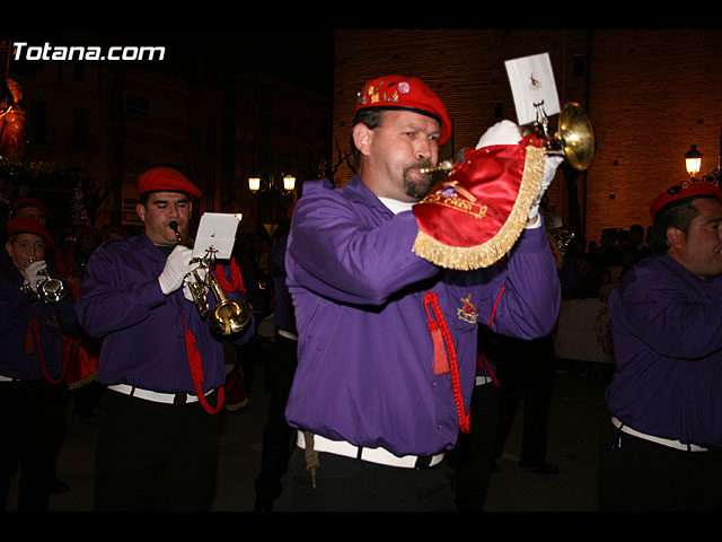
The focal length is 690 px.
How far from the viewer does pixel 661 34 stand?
20.4 metres

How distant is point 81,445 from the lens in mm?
7273

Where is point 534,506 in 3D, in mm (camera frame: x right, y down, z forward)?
(1437, 1952, 5727)

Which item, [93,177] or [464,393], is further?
[93,177]

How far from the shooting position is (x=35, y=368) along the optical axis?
475 cm

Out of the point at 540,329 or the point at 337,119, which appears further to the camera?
the point at 337,119

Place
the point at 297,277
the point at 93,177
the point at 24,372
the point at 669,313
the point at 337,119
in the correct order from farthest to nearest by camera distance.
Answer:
the point at 93,177 > the point at 337,119 > the point at 24,372 > the point at 669,313 > the point at 297,277

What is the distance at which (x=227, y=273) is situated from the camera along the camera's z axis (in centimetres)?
424

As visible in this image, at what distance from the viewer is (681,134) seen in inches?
799

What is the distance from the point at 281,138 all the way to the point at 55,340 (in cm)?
4382

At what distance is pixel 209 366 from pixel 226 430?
419 centimetres

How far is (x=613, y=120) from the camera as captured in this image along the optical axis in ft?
69.3

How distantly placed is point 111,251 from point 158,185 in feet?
1.58

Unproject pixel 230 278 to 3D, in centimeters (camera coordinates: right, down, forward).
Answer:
(-80, 4, 423)

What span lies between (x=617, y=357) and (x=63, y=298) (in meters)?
3.66

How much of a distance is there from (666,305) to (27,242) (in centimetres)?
436

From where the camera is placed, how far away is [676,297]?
3199 mm

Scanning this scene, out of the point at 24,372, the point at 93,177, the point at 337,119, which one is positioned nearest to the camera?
the point at 24,372

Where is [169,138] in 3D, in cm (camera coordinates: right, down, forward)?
(-1089, -755, 3931)

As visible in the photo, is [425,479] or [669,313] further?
[669,313]

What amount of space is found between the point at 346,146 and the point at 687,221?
72.3 ft

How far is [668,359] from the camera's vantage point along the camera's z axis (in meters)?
3.24

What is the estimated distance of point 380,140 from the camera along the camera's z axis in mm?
2330
